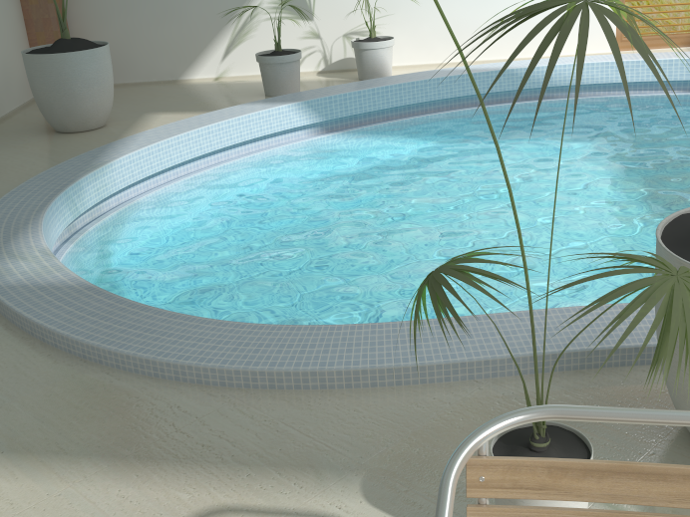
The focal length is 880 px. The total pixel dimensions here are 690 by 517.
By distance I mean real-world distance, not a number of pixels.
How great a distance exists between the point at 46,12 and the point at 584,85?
511cm

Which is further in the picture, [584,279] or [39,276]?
[39,276]

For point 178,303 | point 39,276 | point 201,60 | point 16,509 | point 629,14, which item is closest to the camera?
point 629,14

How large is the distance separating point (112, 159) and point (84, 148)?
791 mm

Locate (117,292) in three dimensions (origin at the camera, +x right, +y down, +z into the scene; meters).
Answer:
(-1.20, 0.18, 4.74)

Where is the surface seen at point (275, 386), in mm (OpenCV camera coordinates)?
(-242, 448, 3131)

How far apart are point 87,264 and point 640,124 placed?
14.9 ft

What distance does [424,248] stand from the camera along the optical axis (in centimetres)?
497

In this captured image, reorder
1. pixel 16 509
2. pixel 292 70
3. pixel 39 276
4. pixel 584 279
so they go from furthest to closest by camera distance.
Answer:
pixel 292 70 > pixel 39 276 > pixel 16 509 > pixel 584 279

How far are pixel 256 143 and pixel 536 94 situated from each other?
2.80 meters

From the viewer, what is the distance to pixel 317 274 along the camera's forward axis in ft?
15.6

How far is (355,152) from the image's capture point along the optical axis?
22.9 ft

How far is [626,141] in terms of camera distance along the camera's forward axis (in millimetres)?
6704

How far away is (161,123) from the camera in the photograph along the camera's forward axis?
23.9 ft

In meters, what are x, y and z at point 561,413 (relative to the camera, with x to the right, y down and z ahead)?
(0.38, 0.27, 1.53)

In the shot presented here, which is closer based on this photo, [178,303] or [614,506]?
[614,506]

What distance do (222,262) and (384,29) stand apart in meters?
4.52

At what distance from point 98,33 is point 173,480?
277 inches

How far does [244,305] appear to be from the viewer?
4.45 metres

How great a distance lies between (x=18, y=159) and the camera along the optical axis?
6.48m

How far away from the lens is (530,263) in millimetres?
4650

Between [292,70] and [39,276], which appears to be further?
[292,70]

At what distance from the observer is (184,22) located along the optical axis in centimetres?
877
